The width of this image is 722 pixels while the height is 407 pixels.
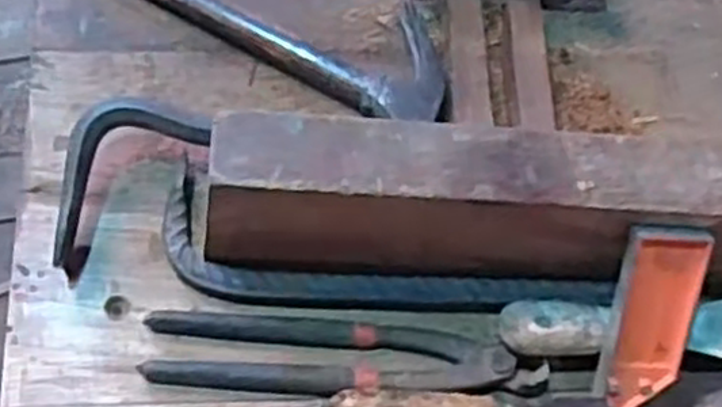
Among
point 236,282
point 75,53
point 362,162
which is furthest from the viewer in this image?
point 75,53

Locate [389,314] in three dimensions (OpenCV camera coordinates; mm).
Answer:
(16, 63, 565)

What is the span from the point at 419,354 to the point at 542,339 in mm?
68

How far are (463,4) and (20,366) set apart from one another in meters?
0.352

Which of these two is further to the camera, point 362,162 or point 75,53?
point 75,53

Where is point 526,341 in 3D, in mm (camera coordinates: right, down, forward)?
(89, 74, 537)

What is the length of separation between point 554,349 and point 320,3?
27.3 cm

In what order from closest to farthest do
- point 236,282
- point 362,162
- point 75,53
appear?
point 362,162 → point 236,282 → point 75,53

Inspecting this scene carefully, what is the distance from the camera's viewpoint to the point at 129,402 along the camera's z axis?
522mm

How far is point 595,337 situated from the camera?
1.763 ft

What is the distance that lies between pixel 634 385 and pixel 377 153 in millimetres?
197

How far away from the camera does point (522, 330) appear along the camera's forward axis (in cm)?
53.6

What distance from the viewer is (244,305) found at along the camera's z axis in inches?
21.49

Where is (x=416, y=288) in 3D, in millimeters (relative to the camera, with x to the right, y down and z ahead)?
(30, 47, 547)

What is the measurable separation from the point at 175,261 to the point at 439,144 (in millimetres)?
167

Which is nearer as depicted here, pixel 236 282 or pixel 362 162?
pixel 362 162

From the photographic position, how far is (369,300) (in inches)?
21.56

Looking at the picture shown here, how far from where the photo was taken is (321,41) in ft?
2.058

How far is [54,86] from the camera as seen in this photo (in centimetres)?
57.7

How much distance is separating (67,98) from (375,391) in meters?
0.258

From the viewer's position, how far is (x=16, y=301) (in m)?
0.528

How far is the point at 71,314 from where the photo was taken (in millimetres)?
531
